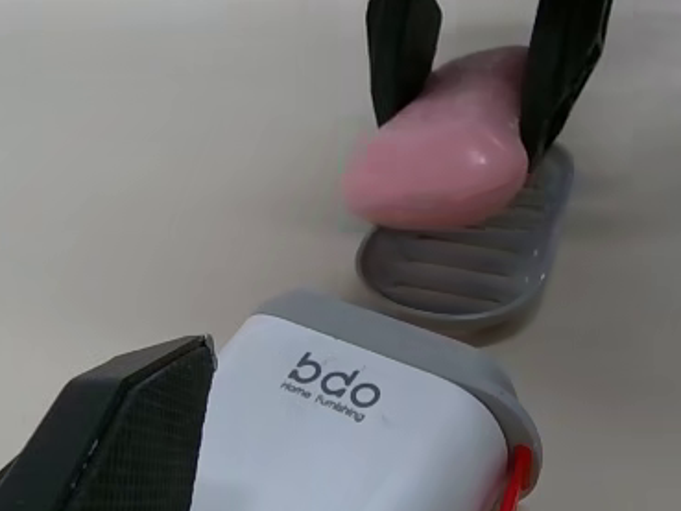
Prompt: For the soap to reach the grey ribbed tray @ (469, 249), which vertical direction in the image does it need to move?
A. up
B. down
Response: B.

Prompt: I'm curious, is the soap narrower than 10 mm?
A. No
B. Yes
Response: A.

